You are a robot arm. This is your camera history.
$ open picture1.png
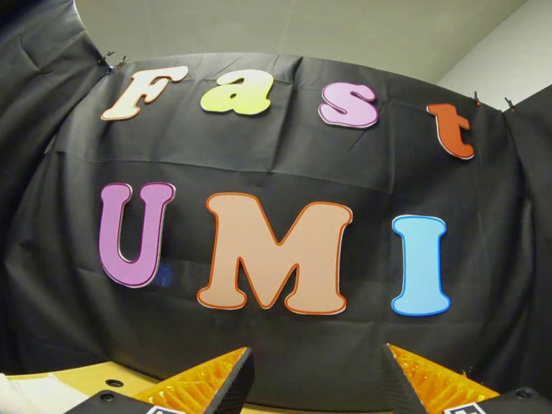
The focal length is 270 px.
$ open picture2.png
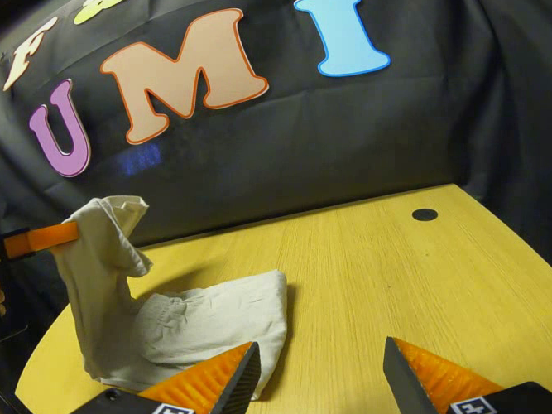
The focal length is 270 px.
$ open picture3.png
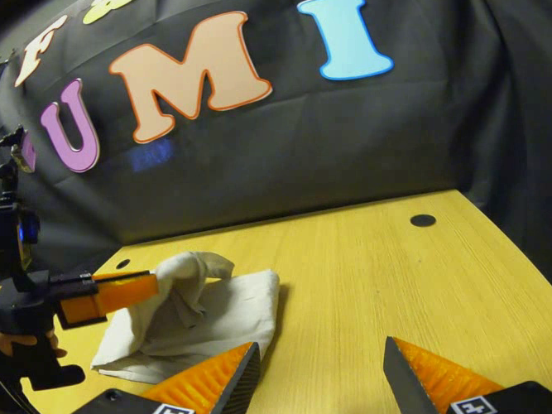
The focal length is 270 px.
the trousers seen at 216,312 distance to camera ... 37.6 cm
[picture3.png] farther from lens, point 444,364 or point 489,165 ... point 489,165
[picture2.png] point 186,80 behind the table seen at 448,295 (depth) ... 25.5 cm
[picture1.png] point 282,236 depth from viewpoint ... 64.7 cm
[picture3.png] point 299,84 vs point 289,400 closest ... point 289,400
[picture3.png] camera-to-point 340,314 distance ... 33.8 cm
